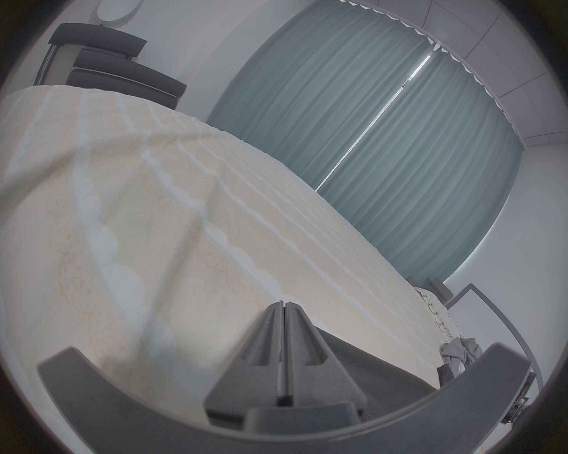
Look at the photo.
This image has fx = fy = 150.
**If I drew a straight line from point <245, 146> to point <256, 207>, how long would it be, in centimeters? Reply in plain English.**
The distance from point <245, 146> to point <256, 207> is 51.3 centimeters.

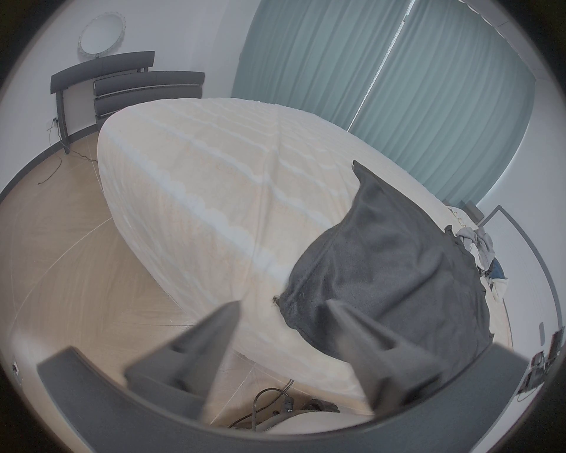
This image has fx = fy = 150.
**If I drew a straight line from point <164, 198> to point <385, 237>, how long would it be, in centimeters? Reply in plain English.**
The distance from point <164, 198> to point <385, 237> is 25.1 centimeters.

